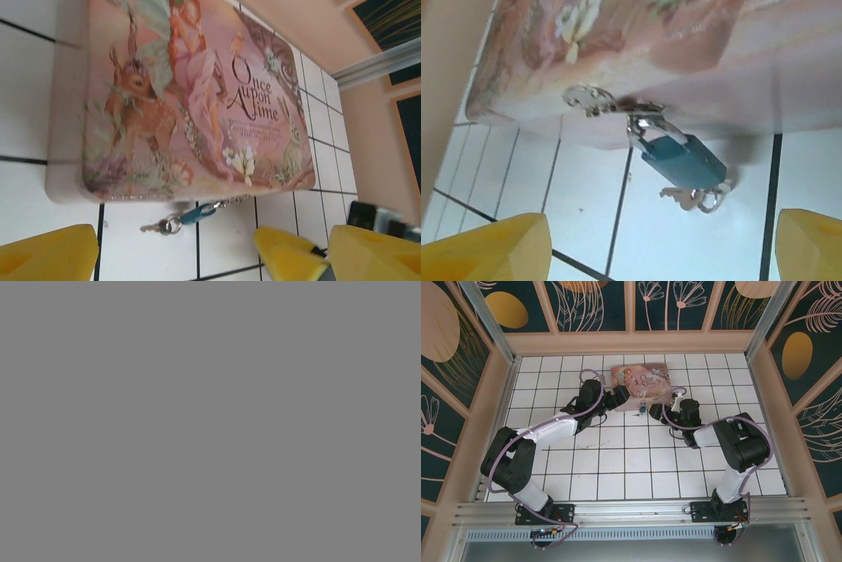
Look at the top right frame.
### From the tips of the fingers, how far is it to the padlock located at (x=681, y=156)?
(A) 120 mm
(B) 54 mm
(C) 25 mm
(B) 54 mm

